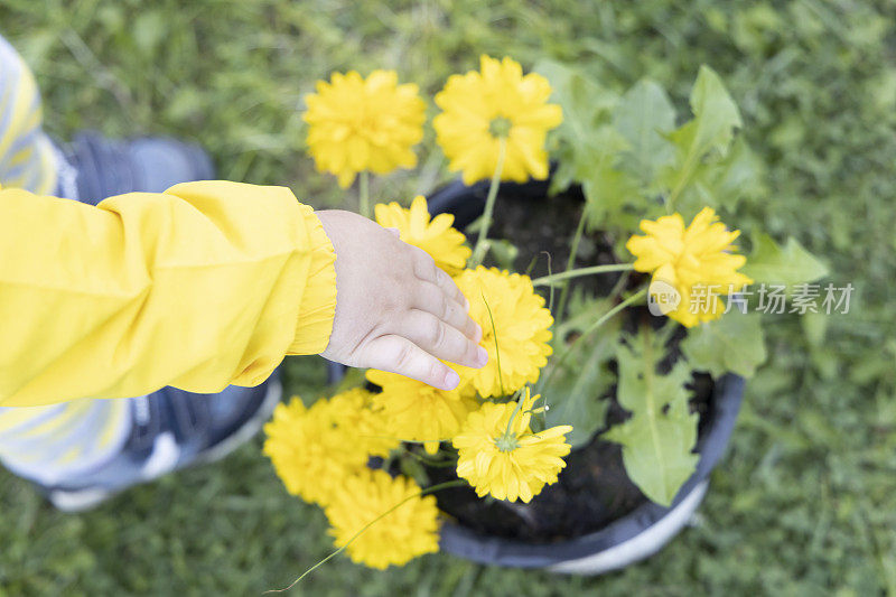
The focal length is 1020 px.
> Find the distance between the black plant pot and the camera. Answer in m. Reply in plain English.
About 0.697 m.
> camera to the jacket cuff distance pls
Answer in m. Reply in plain English.
The depth is 0.538 m.
> quick check: point [647, 251] or point [229, 410] closer to cam? Reply in plain English.
I'd say point [647, 251].
> Estimate the distance from the camera to point [9, 89]. Answer in m. Reply in plain English.
The camera is 0.701 m from point [9, 89].
